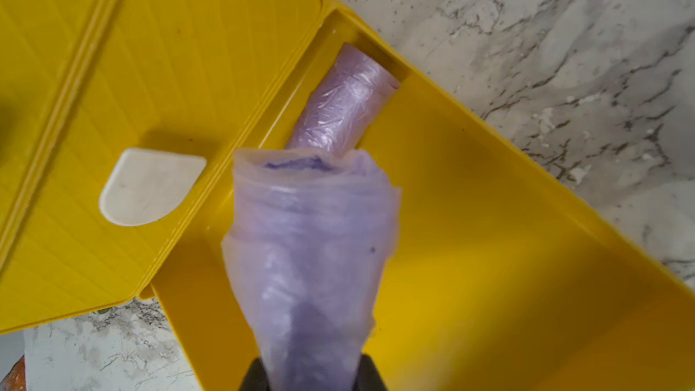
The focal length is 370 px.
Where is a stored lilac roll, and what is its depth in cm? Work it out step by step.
Pixel: (341, 102)
Endpoints: (313, 92), (367, 127)
Size in the image = √((367 − 313)² + (127 − 92)²) = 64 px
Physical size ≈ 3.3 cm
Depth = focal length × physical size ÷ size in the image = 370 × 3.3 ÷ 64 = 19.1 cm
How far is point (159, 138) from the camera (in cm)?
13.3
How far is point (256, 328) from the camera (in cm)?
7.8
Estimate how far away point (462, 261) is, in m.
0.179
